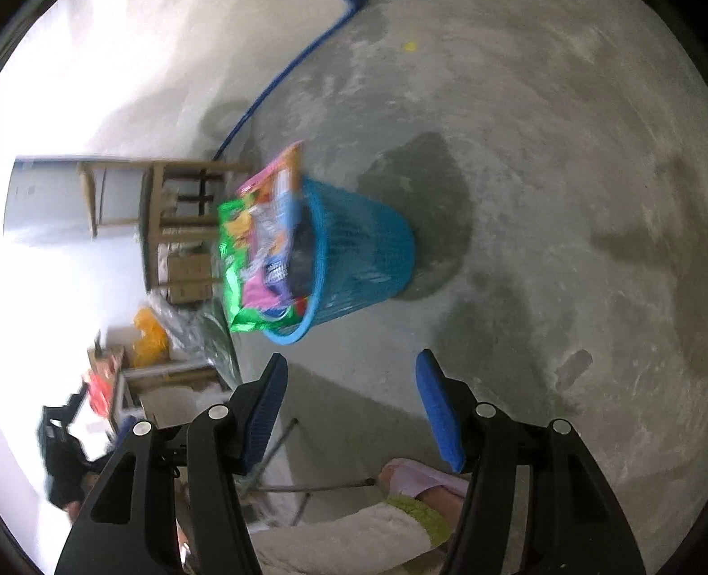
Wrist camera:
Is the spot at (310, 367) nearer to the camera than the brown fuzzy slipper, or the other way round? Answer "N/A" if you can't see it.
N/A
